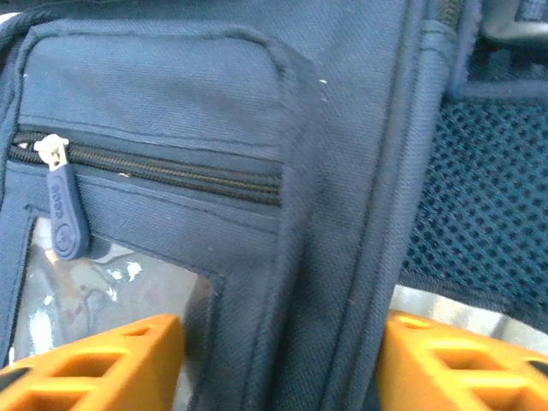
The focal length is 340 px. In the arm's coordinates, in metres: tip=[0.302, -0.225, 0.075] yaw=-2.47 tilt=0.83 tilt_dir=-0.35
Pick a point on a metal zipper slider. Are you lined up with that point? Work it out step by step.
Metal zipper slider: at (69, 224)
Spot straight below the gripper: (273, 325)
Error right in the picture ≈ -0.062 m
Error up in the picture ≈ 0.030 m
Picture right, in the arm's axes = (cos(yaw), sin(yaw)) = (cos(-2.47), sin(-2.47)) = (-0.783, -0.622)
Picture up, in the arm's axes = (-sin(yaw), cos(yaw)) = (0.622, -0.783)
Move = error right × picture right + error up × picture up = -0.062 × (-0.783, -0.622) + 0.030 × (0.622, -0.783) = (0.067, 0.015) m
New position = tip + move = (0.302, -0.225) + (0.067, 0.015) = (0.369, -0.210) m
Distance to move = √(0.067² + 0.015²) = 0.069 m
Lined up (within 0.02 m)? 0.069 ≥ 0.02, so no
